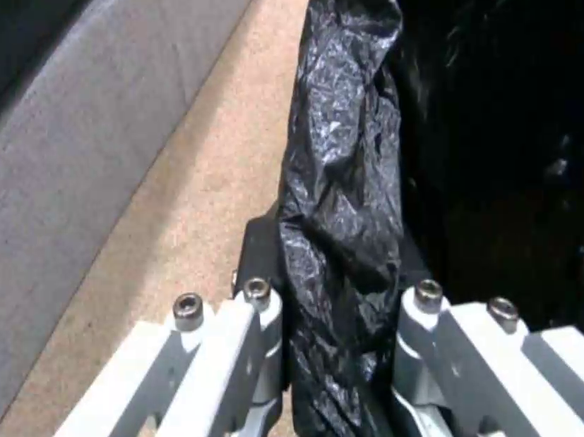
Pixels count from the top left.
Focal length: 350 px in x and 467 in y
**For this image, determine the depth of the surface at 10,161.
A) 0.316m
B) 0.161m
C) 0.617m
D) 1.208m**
A)

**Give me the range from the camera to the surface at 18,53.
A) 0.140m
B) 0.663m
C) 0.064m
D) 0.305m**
D)

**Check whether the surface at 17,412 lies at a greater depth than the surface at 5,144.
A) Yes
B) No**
A)

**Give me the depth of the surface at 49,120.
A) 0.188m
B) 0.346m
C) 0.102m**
B)

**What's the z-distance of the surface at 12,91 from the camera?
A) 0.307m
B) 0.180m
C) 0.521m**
A)

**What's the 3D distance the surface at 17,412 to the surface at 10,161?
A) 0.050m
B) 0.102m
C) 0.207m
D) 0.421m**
C)

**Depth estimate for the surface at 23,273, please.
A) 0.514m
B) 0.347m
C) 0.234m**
B)

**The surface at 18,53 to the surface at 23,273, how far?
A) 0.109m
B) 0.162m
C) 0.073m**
B)

